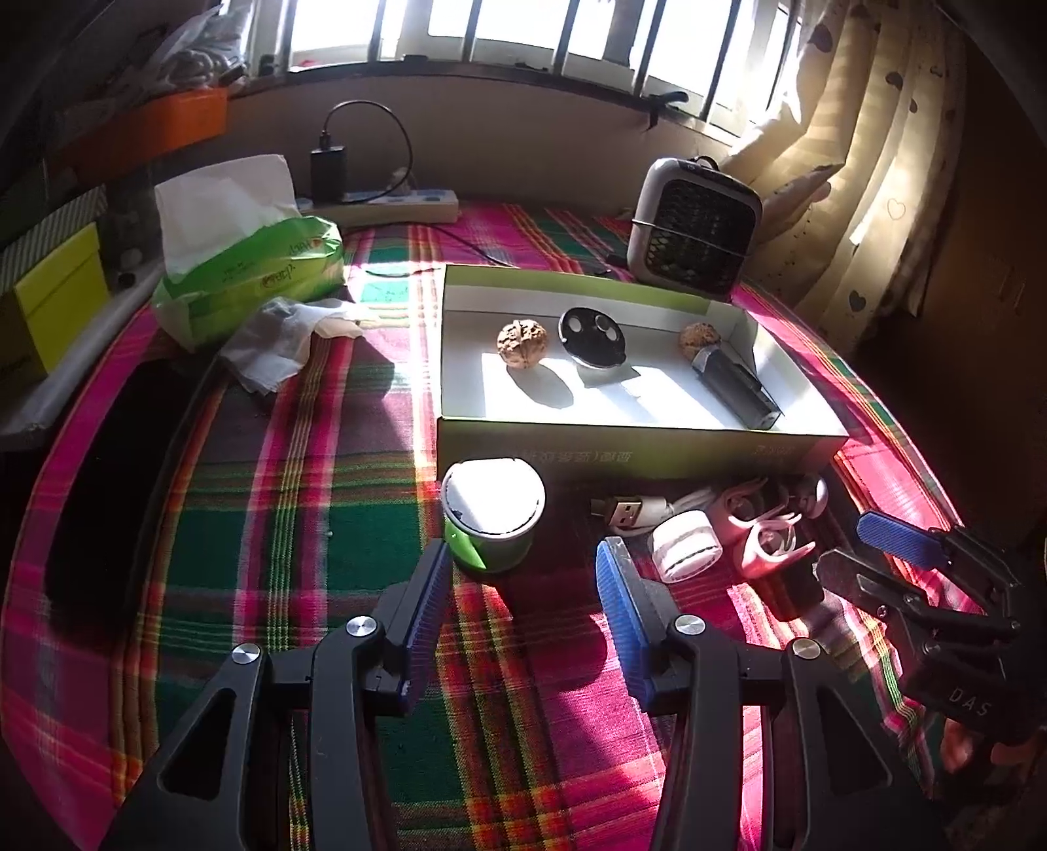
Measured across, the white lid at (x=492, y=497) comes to 3 centimeters.
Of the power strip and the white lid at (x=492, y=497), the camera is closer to the white lid.
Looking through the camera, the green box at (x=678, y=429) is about 16 centimeters away.
